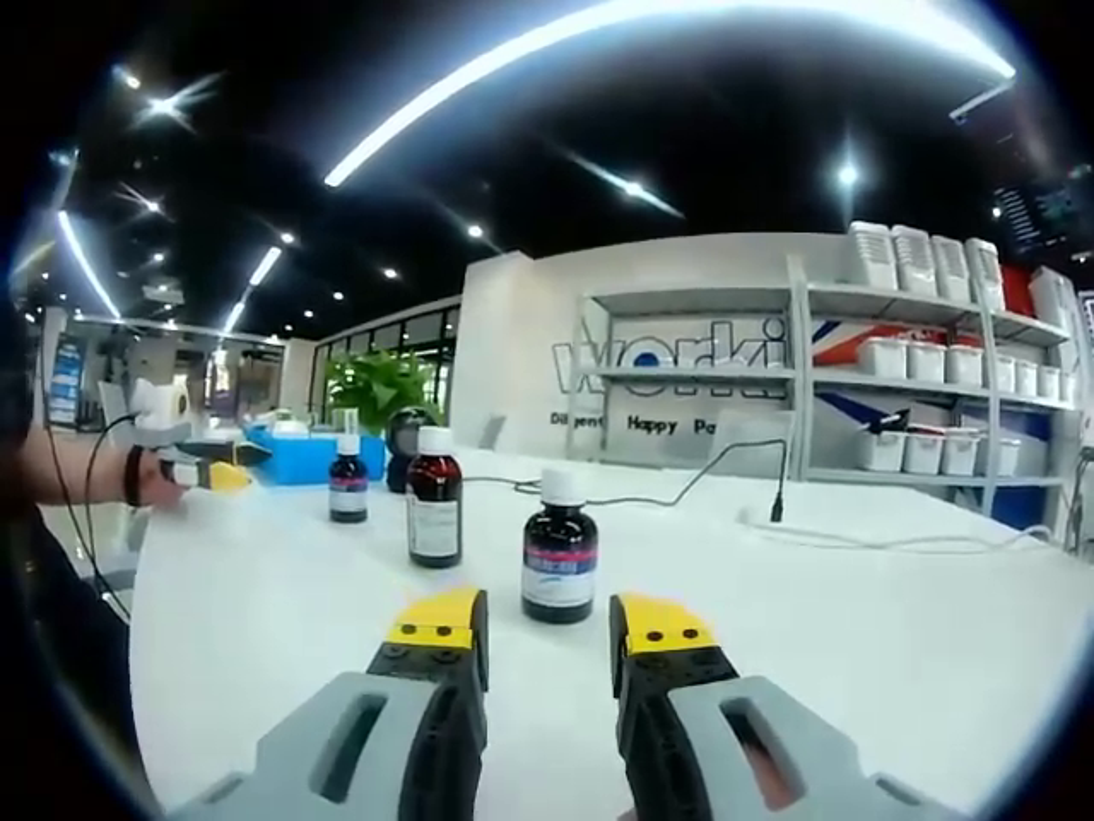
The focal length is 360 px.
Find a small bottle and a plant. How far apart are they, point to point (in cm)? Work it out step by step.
Small bottle: at (559, 534), depth ≈ 20.2 cm
Plant: at (378, 383), depth ≈ 82.3 cm
Offset in the image plane ≈ 48.8 cm
Depth offset = 82.3 - 20.2 = 62.1 cm
Distance = √(offset in the image plane² + depth offset²) = √(48.8² + 62.1²) = 79.0 cm
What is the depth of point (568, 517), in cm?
21.0
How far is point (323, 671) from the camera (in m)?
0.11
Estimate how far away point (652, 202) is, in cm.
267.2
